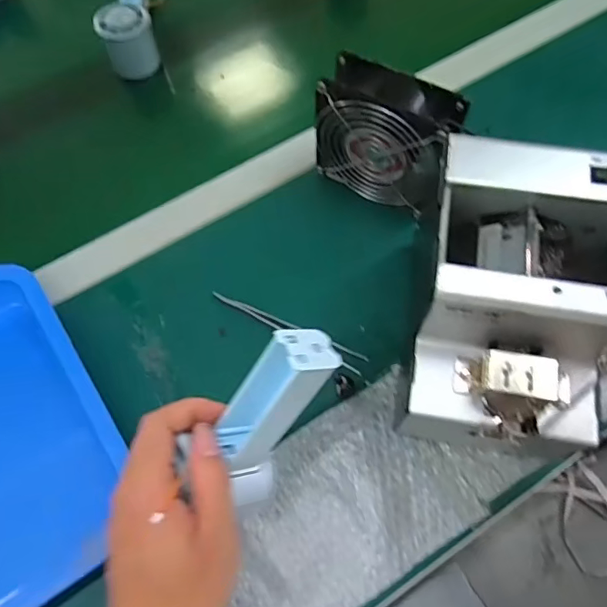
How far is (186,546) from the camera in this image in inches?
10.75

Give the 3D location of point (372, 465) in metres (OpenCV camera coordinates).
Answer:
(0.053, 0.125, 0.410)

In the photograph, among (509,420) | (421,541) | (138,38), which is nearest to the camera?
(509,420)

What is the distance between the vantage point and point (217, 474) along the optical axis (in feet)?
0.968

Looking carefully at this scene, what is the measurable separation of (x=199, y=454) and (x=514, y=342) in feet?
0.738

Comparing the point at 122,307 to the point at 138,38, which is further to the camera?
the point at 138,38

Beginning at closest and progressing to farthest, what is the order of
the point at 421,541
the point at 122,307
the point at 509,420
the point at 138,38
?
the point at 509,420, the point at 421,541, the point at 122,307, the point at 138,38

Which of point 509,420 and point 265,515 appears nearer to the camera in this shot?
point 509,420

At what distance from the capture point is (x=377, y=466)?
41.0cm

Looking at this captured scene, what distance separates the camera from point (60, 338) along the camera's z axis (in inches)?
17.12

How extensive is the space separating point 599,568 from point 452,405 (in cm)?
96.8

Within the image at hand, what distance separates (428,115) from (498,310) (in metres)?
0.194

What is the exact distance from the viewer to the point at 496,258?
36.1 cm

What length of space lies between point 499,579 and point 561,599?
4.66 inches

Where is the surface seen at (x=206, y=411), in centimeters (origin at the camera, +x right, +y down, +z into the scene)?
(-5.8, 6.5, 31.8)

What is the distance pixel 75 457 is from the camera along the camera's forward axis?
1.604ft

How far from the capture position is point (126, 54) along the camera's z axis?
1.907 feet

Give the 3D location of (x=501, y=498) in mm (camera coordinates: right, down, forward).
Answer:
(152, 150, 410)

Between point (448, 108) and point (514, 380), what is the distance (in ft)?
0.743

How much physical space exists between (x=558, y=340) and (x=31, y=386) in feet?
1.442

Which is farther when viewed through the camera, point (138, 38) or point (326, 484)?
point (138, 38)

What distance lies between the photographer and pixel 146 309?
0.483 metres

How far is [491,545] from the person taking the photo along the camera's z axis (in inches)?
45.16
